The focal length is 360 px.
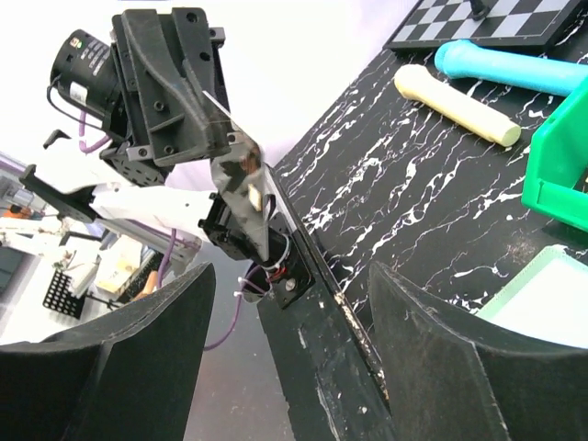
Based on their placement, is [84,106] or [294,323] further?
[294,323]

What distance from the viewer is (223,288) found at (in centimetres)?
69.4

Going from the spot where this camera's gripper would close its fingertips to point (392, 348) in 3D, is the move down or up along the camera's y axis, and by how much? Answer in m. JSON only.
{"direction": "down", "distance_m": 0.019}

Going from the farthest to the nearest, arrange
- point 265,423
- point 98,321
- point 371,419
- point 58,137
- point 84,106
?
point 58,137, point 265,423, point 371,419, point 84,106, point 98,321

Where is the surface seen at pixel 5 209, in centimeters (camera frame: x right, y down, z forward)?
(-68.1, -3.6, 84.0)

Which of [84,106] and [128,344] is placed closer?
[128,344]

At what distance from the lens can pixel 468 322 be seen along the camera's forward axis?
0.09 meters

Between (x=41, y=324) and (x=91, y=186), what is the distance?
2.38 m

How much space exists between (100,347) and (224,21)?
719 mm

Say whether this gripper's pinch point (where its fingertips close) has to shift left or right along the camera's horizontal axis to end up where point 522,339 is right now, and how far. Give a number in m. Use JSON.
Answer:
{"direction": "right", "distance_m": 0.049}

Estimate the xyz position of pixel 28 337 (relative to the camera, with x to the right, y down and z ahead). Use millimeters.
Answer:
(-1678, 717, 2250)

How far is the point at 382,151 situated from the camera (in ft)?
1.82

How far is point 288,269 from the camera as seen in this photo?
568 millimetres

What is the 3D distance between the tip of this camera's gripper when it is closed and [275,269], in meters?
0.44

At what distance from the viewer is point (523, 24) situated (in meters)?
0.45

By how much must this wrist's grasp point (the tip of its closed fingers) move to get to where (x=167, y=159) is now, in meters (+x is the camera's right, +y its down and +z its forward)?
(-0.081, -0.062, 0.084)

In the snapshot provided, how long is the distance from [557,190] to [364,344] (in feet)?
0.80

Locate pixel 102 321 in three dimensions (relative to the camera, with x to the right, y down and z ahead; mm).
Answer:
(-46, 23, 87)

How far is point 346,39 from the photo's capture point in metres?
0.73

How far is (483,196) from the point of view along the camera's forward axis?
1.288ft

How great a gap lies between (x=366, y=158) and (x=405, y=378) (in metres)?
0.51

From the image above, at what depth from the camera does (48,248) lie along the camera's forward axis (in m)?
1.28

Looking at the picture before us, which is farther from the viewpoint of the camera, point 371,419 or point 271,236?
point 271,236

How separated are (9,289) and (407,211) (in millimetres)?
2801

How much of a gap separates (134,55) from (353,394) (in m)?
0.37

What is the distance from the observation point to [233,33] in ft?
2.21

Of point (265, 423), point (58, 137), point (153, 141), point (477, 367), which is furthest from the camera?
point (58, 137)
